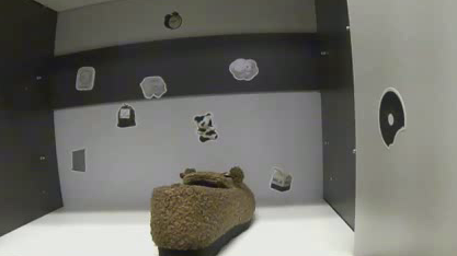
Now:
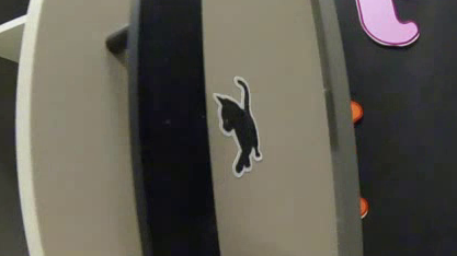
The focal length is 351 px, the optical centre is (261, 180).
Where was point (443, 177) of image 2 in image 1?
hidden
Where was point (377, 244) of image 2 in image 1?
hidden
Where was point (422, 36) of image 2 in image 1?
hidden
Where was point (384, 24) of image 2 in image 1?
out of view
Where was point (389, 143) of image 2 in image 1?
hidden
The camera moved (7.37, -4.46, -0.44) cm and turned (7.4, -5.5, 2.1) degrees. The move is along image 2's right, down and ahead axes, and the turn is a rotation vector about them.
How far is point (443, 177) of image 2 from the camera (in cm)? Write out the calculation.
Same point in image 1: hidden, so can't triangulate
Depth ≈ 82.3 cm
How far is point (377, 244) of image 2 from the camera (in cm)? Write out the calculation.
Same point in image 1: hidden, so can't triangulate
Depth ≈ 82.8 cm
